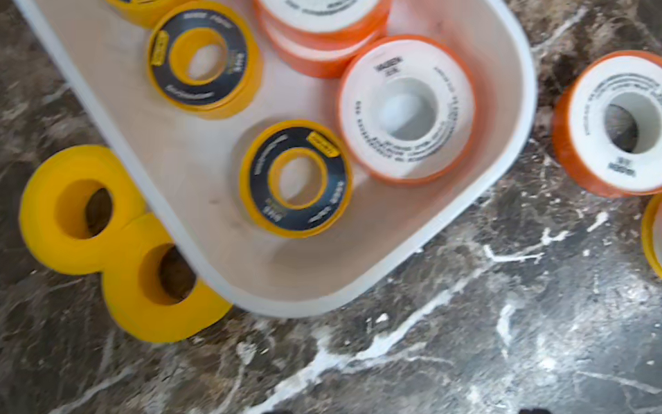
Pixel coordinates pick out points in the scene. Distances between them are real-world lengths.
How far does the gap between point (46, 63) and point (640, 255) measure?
1.120 ft

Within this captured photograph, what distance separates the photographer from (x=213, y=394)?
10.12 inches

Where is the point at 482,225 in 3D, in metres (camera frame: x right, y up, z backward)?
(0.083, -0.009, -0.246)

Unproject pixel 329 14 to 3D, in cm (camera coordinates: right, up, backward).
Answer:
(0.0, 8.3, -21.1)

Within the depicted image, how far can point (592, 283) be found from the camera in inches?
9.36

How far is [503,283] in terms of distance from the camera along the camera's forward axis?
0.24 meters

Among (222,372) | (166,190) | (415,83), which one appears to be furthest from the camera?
(222,372)

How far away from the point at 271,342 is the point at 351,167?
9.4 cm

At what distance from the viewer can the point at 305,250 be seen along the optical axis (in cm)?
24.0

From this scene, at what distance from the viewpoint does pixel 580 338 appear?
0.778 ft

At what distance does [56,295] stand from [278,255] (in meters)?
0.12

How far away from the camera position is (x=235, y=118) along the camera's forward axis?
10.24 inches

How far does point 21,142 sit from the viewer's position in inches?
10.92

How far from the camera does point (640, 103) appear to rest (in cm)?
22.4

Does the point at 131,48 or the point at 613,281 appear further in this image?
the point at 131,48

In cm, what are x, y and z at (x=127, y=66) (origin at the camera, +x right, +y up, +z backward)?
(-10.4, 7.0, -25.9)

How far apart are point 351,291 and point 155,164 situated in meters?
0.10

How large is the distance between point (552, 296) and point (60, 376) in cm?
25.6

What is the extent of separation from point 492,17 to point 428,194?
86 mm

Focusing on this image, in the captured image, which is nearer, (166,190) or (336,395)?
(166,190)

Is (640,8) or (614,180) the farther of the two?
(640,8)

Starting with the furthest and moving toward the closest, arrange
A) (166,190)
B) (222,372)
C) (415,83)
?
(222,372)
(415,83)
(166,190)

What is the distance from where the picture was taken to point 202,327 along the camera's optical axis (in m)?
0.23
